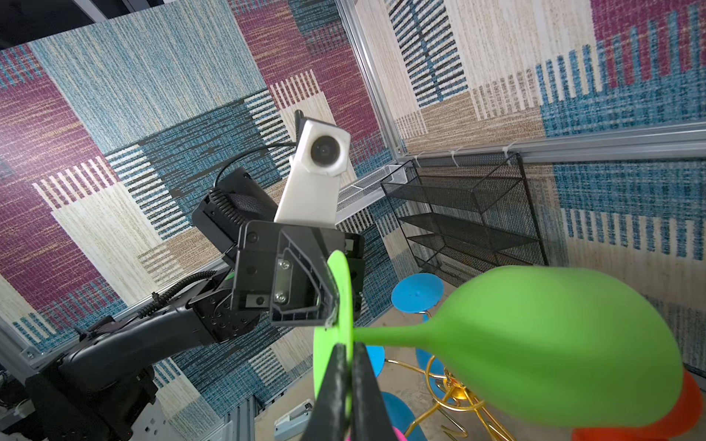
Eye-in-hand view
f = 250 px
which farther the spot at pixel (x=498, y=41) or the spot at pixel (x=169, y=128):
The spot at pixel (x=169, y=128).
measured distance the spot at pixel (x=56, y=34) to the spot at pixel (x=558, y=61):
91.2 centimetres.
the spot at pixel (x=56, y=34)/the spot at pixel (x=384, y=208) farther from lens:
The spot at pixel (x=384, y=208).
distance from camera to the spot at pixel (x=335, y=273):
12.3 centimetres.
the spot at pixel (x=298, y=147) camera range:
18.6 centimetres.
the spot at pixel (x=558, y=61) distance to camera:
37.2 centimetres.
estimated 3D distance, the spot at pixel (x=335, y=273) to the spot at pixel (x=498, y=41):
49.9 centimetres.
